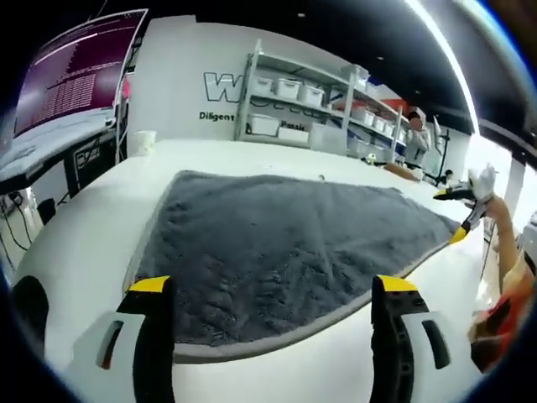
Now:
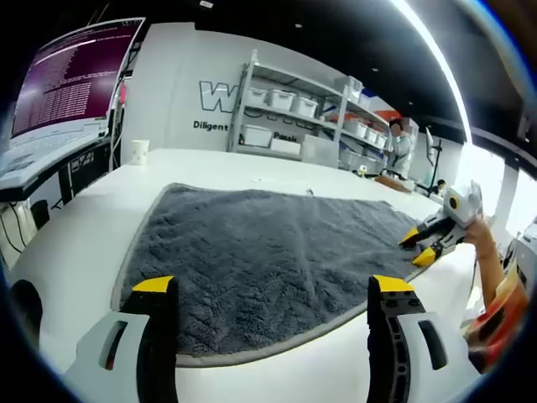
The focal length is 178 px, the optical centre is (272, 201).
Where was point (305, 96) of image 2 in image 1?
[312, 85]
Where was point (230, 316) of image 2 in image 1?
[249, 302]
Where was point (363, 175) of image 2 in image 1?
[372, 163]
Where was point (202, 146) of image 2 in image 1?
[209, 137]
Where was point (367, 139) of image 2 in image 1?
[375, 127]
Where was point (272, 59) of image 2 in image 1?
[276, 48]
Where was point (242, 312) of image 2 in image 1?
[261, 297]
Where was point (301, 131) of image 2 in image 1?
[308, 119]
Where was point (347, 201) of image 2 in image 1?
[359, 187]
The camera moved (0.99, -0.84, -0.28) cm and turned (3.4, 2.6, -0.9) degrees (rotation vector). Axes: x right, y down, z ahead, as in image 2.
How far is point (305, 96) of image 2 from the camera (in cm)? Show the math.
Same point in image 1: (312, 85)
Lens distortion: too large to triangulate
Estimated depth ≈ 270.4 cm
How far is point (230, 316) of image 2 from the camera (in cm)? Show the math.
Same point in image 1: (249, 302)
Lens distortion: too large to triangulate
Estimated depth ≈ 11.8 cm
